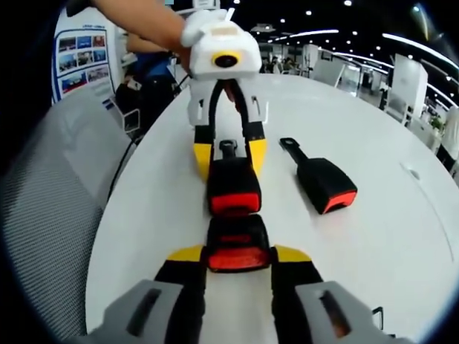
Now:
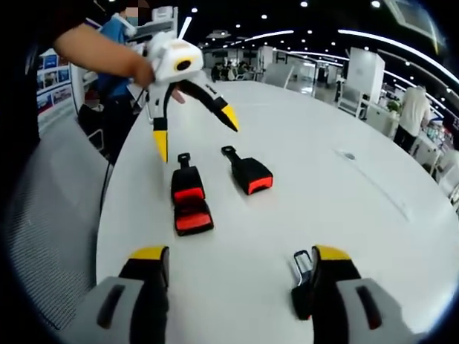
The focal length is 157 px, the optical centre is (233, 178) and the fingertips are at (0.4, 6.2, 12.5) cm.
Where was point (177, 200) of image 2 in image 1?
[215, 209]
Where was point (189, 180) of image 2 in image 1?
[238, 179]
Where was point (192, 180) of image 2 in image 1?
[242, 180]
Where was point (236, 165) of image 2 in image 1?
[304, 168]
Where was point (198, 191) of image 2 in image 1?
[252, 199]
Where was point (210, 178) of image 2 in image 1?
[265, 175]
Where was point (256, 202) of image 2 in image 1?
[330, 225]
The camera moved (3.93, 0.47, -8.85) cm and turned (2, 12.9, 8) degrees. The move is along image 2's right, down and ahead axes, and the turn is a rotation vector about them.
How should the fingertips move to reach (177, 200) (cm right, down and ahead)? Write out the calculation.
Same point in image 1: (215, 209)
Lens distortion: small
With the camera's turn undone = (215, 209) rotated by (-2, -12.9, -8) degrees = (183, 221)
Disparity in y = 221 − 200 = 21 px
Pixels from centre = 221 − 178 = 43 px
Depth = (focal length × move down − pixels from centre × move ahead) / disparity = (157 × 0.47 − 43 × (-8.85)) / 21 = (73.79 − (-380.55)) / 21 = 454.34 / 21 = 21.6 cm
Right of the camera ≈ -8.2 cm
Down from the camera ≈ 3.2 cm
Offset = (right, down, depth) − fingertips = (-8.2, 3.2, 21.6) − (0.4, 6.2, 12.5) = (-8.6, -3.0, 9.1) cm
If I closed now, would that point be between the fingertips? no
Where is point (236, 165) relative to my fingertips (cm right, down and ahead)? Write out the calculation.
Same point in image 1: (304, 168)
Lens distortion: too large to triangulate
Depth ≈ 27.7 cm
Right of the camera = (x − centre x) × depth / focal length = (236 − 233) × 27.7 / 157 = 0.5 cm
Down from the camera = (y − centre y) × depth / focal length = (165 − 178) × 27.7 / 157 = -2.3 cm
Offset = (right, down, depth) − fingertips = (0.5, -2.3, 27.7) − (0.4, 6.2, 12.5) = (0.1, -8.5, 15.2) cm
If I closed now, would that point be between the fingertips? no
